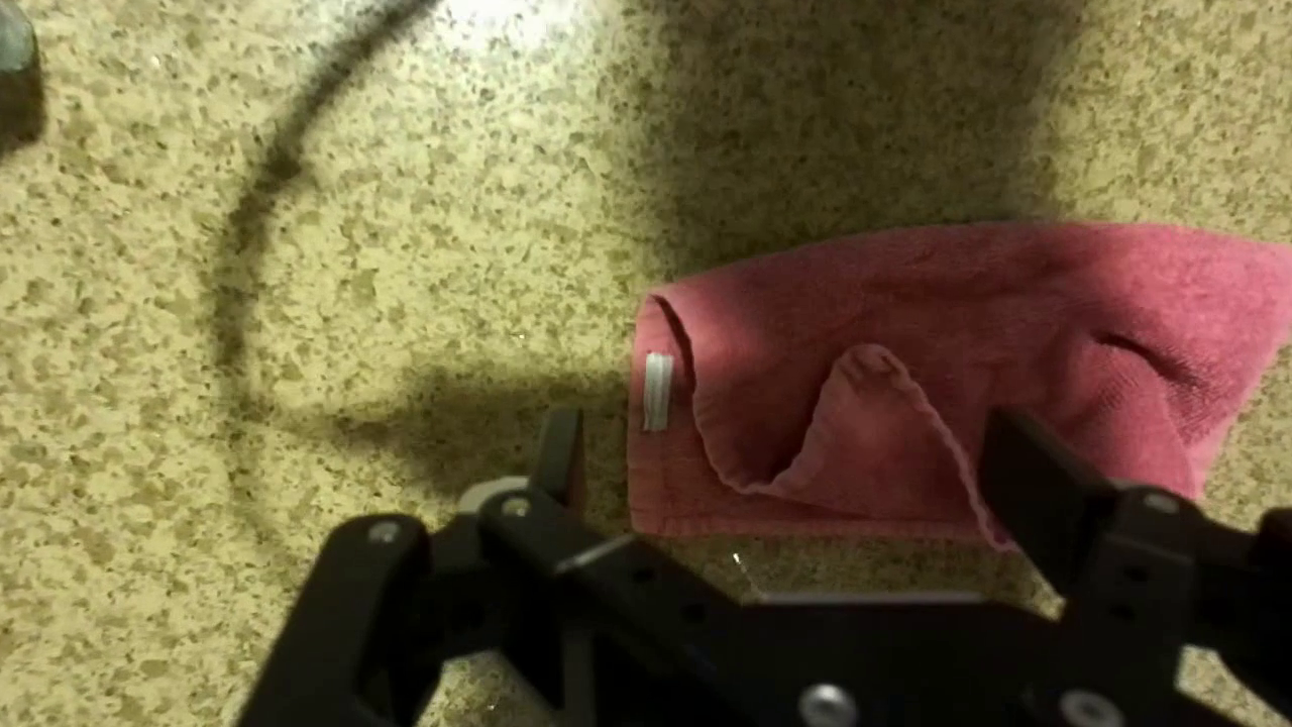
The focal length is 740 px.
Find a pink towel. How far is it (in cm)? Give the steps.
Location: (845, 346)
Edges: (631, 381), (1253, 386)
Size in the image = √((1253 − 631)² + (386 − 381)²) = 622 px
True size ≈ 24.6 cm
Distance = focal length × true size ÷ size in the image = 740 × 24.6 ÷ 622 = 29.3 cm
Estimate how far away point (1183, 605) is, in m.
0.087
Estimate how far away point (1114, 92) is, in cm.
28.3
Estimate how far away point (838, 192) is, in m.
0.270
